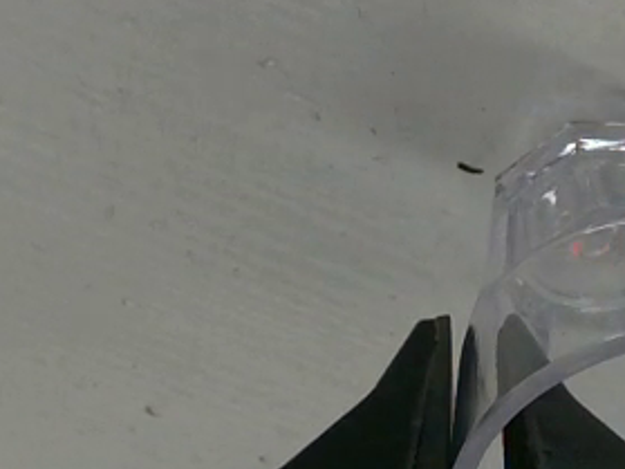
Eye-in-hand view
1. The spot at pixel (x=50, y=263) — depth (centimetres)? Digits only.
21.4
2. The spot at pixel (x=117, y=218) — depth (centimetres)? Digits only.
20.4
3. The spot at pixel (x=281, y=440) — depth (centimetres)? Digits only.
23.7
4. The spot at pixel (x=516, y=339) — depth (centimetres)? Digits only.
13.0
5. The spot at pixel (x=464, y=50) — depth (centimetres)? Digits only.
16.7
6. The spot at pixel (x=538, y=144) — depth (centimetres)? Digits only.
17.6
